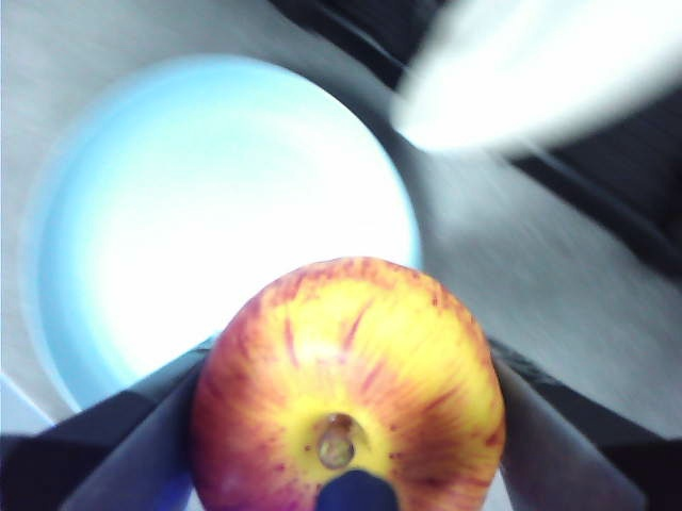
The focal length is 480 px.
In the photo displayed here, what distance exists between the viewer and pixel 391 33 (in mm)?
249

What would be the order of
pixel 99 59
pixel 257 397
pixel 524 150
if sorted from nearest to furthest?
pixel 257 397, pixel 524 150, pixel 99 59

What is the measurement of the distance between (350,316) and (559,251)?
18.4 cm

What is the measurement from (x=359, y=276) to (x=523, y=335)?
0.170m

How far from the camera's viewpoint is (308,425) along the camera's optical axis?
0.088 m

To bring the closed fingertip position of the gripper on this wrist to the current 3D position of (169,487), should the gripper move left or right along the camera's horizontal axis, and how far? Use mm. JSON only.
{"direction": "left", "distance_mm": 36}

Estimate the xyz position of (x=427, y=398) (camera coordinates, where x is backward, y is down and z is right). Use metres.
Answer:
(-0.087, 0.026, 0.014)

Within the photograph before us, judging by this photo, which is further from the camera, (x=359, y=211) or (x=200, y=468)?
(x=359, y=211)

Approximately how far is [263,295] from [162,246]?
0.598 ft

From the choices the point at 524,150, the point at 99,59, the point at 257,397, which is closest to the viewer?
the point at 257,397

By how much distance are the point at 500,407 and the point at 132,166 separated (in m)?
0.241

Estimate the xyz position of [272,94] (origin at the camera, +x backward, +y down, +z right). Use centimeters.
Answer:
(-24.7, -8.2, -4.0)

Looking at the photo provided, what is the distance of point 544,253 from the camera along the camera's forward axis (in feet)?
0.790

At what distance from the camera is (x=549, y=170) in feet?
0.750

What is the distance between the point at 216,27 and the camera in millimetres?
270

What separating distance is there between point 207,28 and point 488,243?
0.195m

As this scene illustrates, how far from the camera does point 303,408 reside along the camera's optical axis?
0.087 m

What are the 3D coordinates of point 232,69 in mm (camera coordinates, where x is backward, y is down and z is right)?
(-244, -93, -59)

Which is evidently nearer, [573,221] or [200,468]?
[200,468]

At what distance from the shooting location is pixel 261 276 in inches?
9.95

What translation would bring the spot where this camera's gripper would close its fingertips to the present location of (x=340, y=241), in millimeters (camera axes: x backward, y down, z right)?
(-114, -33, -5)

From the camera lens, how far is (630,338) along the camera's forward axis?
233 millimetres

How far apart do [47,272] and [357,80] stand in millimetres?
191

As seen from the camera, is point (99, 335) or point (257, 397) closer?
point (257, 397)

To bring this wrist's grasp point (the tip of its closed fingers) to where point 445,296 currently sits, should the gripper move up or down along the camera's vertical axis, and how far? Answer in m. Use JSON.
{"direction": "up", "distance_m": 0.017}

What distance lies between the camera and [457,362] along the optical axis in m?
0.090

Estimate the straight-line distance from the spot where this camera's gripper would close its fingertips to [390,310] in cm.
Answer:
4.7
